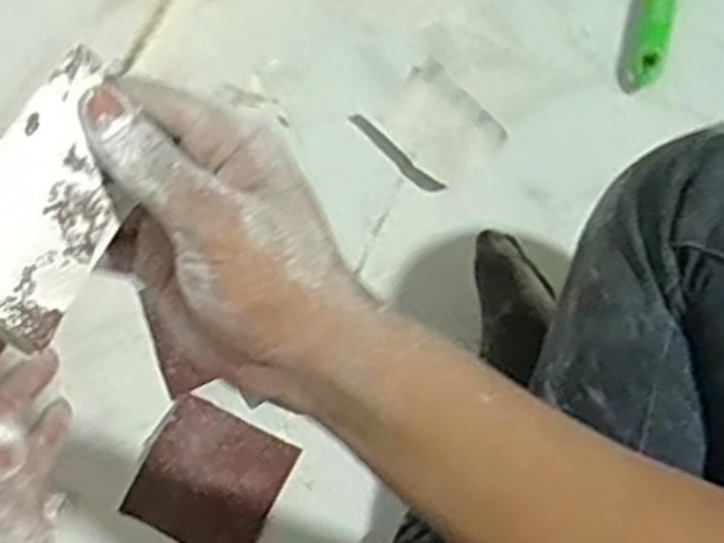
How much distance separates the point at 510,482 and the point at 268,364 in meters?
0.100

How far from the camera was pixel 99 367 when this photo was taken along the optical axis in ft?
2.333

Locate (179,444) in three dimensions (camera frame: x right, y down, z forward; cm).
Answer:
(-13.2, 12.5, 67.2)

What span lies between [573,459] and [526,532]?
0.033 metres

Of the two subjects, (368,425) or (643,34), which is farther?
(643,34)

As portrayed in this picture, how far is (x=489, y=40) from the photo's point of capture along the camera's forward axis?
0.856 metres

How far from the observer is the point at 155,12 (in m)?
0.831

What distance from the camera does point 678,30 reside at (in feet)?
2.761

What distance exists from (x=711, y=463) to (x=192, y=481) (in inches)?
13.75

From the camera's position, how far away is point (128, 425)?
0.685 metres

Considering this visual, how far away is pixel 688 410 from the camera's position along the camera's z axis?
0.499m

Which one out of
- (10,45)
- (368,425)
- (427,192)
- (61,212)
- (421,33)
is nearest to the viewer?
(61,212)

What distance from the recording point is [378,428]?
0.354 m

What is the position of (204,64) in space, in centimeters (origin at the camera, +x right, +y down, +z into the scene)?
(-13.9, -18.3, 82.6)

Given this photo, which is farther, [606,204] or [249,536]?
[249,536]

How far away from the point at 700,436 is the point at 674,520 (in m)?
0.148

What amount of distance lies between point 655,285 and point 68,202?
0.312 meters

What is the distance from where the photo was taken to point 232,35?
0.847m

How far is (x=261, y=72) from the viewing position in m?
0.832

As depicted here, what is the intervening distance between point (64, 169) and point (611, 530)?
238 mm

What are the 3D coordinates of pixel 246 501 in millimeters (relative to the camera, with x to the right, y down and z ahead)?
(-82, 164, 665)

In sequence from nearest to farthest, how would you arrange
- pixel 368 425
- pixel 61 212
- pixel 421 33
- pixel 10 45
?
pixel 61 212 → pixel 368 425 → pixel 10 45 → pixel 421 33

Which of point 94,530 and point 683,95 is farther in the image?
point 683,95
